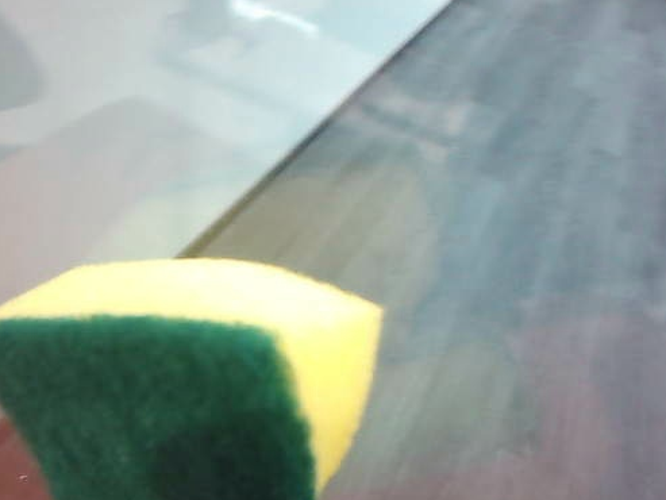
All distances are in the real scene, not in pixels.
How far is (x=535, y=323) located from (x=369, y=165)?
30.51 inches

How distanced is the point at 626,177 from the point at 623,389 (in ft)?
3.539

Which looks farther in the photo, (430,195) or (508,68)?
(508,68)

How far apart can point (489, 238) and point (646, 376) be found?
58.0cm

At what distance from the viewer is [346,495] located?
1165mm

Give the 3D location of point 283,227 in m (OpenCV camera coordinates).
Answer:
(-0.143, -0.064, 1.756)

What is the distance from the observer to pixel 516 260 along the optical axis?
1835mm

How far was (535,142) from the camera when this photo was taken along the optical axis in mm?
2396

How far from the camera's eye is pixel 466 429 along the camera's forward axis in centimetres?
133.0

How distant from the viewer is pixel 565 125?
2545 mm

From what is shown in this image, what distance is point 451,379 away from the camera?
4.696ft

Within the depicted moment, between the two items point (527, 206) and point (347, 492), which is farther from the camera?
point (527, 206)

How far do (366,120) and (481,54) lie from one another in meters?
0.960

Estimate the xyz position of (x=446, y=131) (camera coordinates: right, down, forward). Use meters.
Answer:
(0.427, -0.444, 2.339)

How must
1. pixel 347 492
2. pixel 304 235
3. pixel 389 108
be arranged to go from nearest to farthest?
pixel 347 492 < pixel 304 235 < pixel 389 108

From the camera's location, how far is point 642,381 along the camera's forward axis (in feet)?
5.041

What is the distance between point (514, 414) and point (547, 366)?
19.8 cm

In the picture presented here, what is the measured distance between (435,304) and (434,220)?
0.371 m

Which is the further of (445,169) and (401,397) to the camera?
(445,169)

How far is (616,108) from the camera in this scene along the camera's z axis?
2743mm

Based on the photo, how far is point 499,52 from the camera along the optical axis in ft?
9.781

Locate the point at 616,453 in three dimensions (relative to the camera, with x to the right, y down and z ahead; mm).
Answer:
(627, 450, 1354)

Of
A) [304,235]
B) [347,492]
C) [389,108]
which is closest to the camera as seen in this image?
[347,492]
